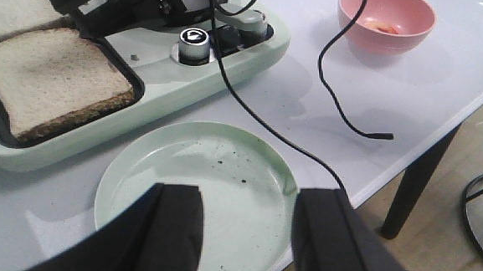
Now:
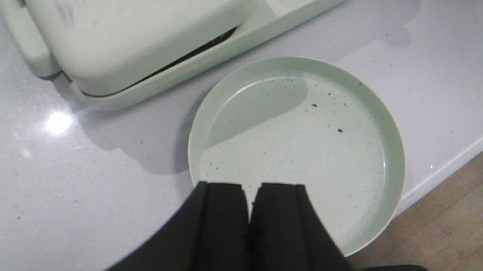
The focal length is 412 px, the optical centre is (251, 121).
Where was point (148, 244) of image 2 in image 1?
on the gripper
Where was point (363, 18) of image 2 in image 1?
[263, 95]
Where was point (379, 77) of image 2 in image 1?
[278, 138]
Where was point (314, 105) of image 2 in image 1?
[220, 162]
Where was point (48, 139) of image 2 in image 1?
out of view
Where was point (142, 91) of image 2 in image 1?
[53, 149]
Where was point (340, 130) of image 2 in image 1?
[243, 181]
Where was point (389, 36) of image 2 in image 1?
[286, 107]
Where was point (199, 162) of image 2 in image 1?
[107, 217]
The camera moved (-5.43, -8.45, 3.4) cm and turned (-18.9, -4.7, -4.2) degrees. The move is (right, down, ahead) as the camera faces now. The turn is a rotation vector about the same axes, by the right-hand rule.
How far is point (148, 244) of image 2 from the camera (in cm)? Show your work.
In image 1: it moves with the camera, so can't triangulate
Depth by eye ~ 8.1 cm
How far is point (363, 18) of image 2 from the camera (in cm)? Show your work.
In image 1: (263, 95)
Lens distortion: small
Corrected for the turn = (263, 95) rotated by (18.9, 4.7, 4.2) degrees = (307, -48)
Parallax in y = -48 - 18 = -66 px
Pixels from centre = -48 - 121 = -169 px
Depth = (focal length * move down - pixels from centre * move ahead) / parallax = (412 * (-8.45) - (-169) * 3.4) / (-66) = (-3481.4 - (-574.6)) / (-66) = -2906.8 / (-66) = 44.0 cm
